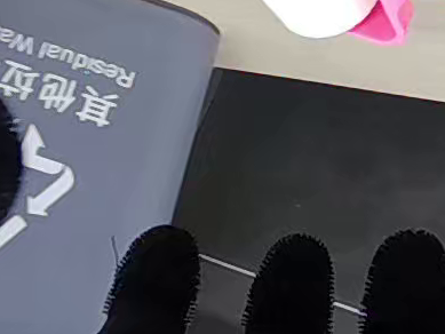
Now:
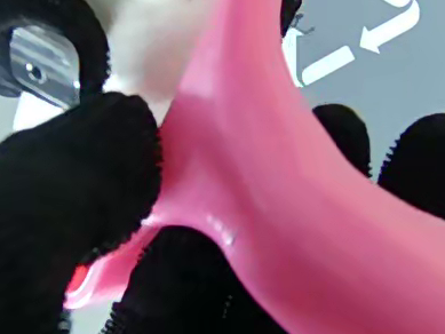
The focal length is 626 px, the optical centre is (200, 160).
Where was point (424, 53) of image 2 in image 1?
[89, 208]
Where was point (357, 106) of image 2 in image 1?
[38, 266]
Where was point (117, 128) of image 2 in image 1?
on the gripper
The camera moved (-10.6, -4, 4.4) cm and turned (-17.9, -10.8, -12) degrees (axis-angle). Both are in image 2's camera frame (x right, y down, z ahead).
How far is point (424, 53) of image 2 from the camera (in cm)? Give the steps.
In image 1: (89, 208)
Lens distortion: small
Without the rotation = (89, 208) rotated by (17.9, 10.8, 12) degrees = (220, -1)
Parallax in x = 220 − 424 = -204 px
Pixels from centre = 220 − 200 = 20 px
Depth = (focal length × move right − pixels from centre × move ahead) ÷ parallax = (626 × (-10.6) − 20 × 4.4) ÷ (-204) = (-6635.6 − 88) ÷ (-204) = -6723.6 ÷ (-204) = 33.0 cm
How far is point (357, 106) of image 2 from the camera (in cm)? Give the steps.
In image 1: (38, 266)
Lens distortion: small
Without the rotation = (38, 266) rotated by (17.9, 10.8, 12) degrees = (162, 46)
Parallax in x = 162 − 357 = -195 px
Pixels from centre = 162 − 200 = -38 px
Depth = (focal length × move right − pixels from centre × move ahead) ÷ parallax = (626 × (-10.6) − (-38) × 4.4) ÷ (-195) = (-6635.6 − (-167.2)) ÷ (-195) = -6468.4 ÷ (-195) = 33.2 cm
